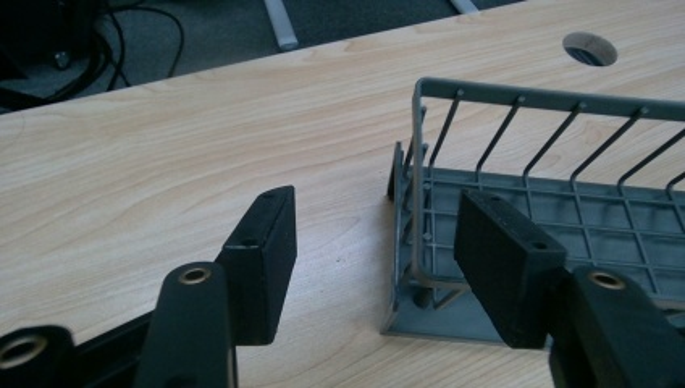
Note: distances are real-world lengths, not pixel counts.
Between the point at 500,92 and the point at 70,25, the distance is 146.0 cm.
As the crow flies, the point at 267,78 to the point at 527,15 is 27.0 cm.
In this photo, of the point at 267,78 and the point at 83,243, the more distant one is the point at 267,78.
The image puts the point at 330,39 at a depth of 130.1 cm.
The estimated depth of the point at 500,92 from the camera is 17.3 cm.
